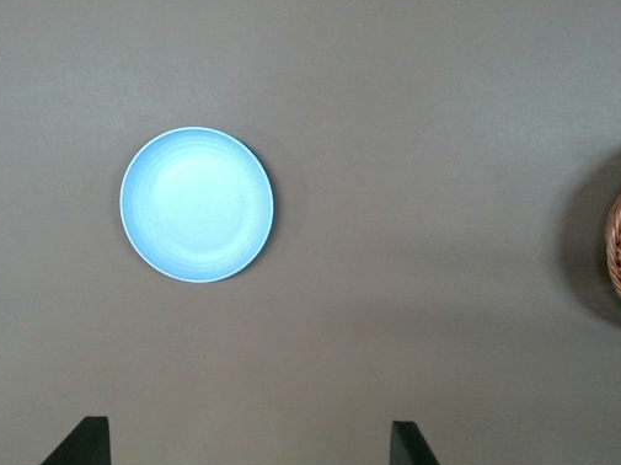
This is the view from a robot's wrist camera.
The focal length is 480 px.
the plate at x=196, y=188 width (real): 20 cm
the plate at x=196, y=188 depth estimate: 63 cm
